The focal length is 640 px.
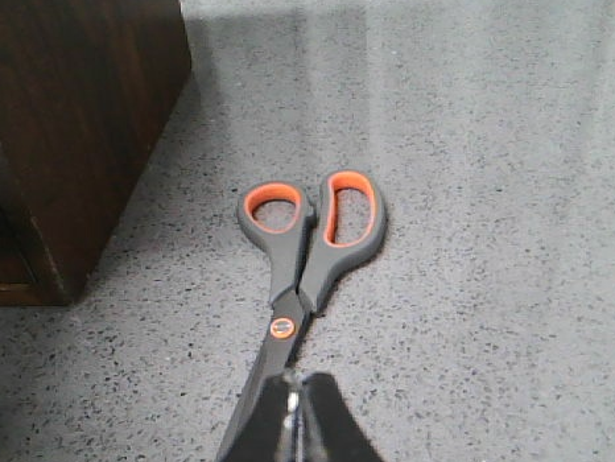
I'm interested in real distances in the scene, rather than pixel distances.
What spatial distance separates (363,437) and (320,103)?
382 millimetres

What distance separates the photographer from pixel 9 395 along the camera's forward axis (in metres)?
0.280

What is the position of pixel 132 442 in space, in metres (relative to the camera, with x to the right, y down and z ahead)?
(-0.070, 0.084, 0.256)

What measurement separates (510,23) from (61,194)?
382 millimetres

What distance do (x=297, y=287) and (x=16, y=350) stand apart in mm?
134

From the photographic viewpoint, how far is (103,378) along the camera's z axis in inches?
11.13

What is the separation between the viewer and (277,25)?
0.565 meters

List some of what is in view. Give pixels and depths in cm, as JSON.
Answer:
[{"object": "scissors", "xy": [316, 226], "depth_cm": 34.5}]

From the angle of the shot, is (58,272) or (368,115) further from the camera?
(368,115)

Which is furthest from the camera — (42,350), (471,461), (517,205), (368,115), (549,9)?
(549,9)

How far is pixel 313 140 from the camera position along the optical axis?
418mm

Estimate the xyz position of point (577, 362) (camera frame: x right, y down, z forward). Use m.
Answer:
(0.110, 0.054, 0.266)

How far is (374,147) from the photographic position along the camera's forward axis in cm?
40.4

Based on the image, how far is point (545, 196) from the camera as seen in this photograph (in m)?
0.352

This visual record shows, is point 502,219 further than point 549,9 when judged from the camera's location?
No

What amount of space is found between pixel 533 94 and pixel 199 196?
23.1 cm

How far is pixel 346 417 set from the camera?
0.094 m

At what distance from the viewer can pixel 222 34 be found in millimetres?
561
